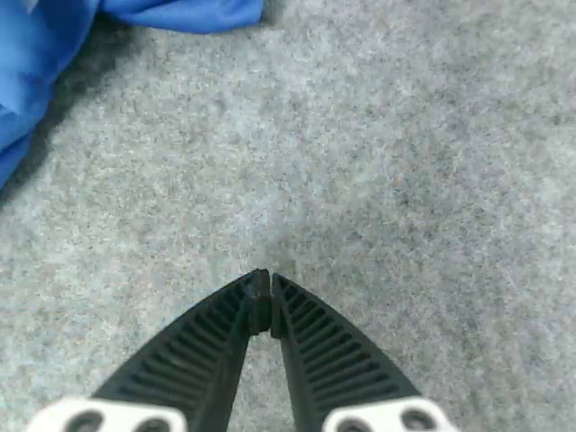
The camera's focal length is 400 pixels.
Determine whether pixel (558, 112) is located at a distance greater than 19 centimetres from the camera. nope
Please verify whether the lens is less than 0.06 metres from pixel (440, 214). nope
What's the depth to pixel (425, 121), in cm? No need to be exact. 14 centimetres.
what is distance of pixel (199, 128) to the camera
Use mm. Around 143 millimetres.
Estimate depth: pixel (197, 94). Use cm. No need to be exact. Around 14 centimetres.
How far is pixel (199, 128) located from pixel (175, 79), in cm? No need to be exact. approx 2 centimetres
